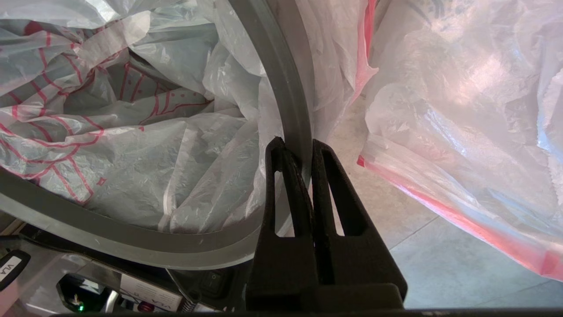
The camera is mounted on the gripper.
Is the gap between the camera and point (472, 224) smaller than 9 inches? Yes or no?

No.

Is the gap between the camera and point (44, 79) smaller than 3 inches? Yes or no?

No.

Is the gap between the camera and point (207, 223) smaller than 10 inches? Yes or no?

Yes.

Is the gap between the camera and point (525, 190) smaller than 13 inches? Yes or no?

Yes.

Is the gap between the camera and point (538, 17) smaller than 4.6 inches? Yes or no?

No.

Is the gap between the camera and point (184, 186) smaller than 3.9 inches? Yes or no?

No.

